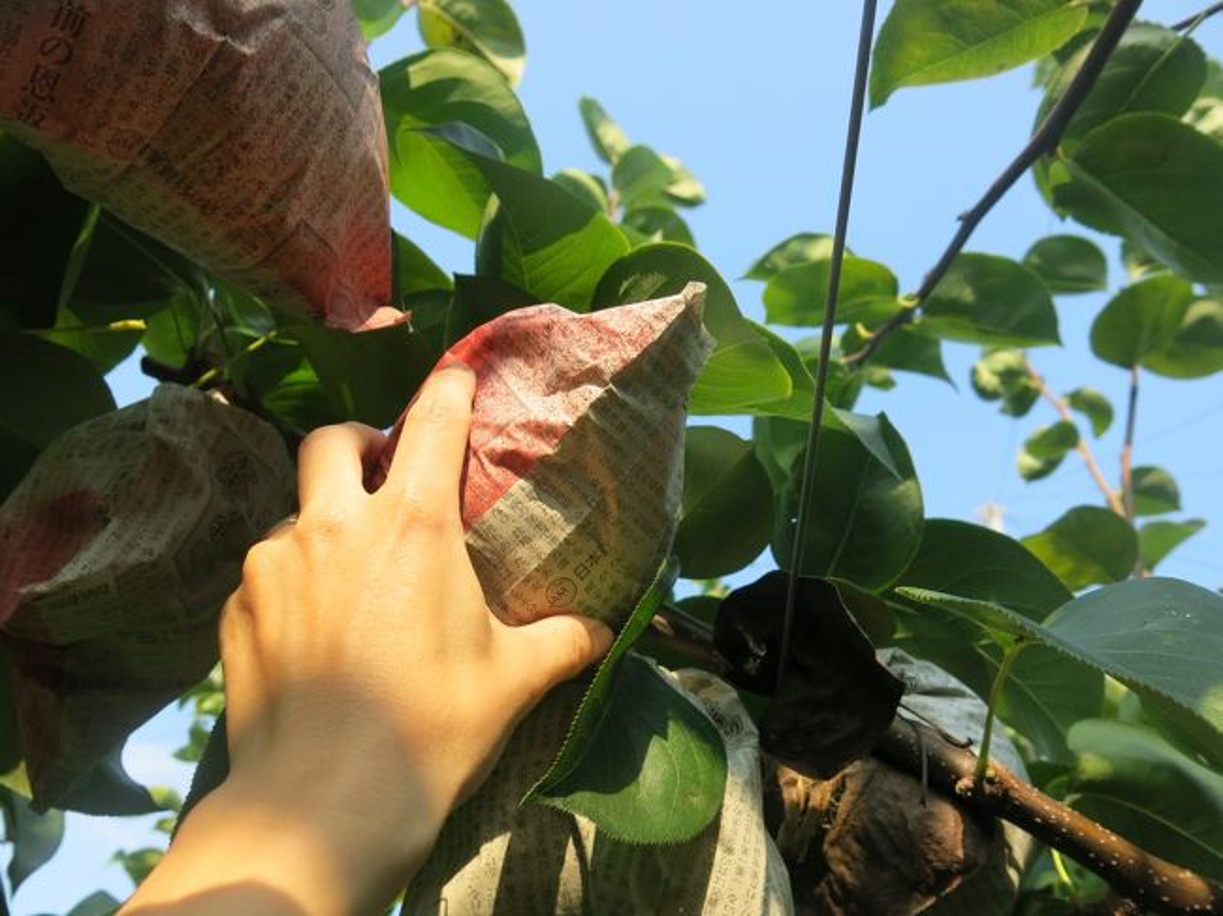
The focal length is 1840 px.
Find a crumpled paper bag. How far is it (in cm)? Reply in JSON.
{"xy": [578, 450], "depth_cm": 70.4}
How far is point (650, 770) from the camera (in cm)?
72.2
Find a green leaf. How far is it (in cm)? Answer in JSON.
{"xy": [638, 749], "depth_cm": 72.7}
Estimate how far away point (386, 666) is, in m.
0.649
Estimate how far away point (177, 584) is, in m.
0.776
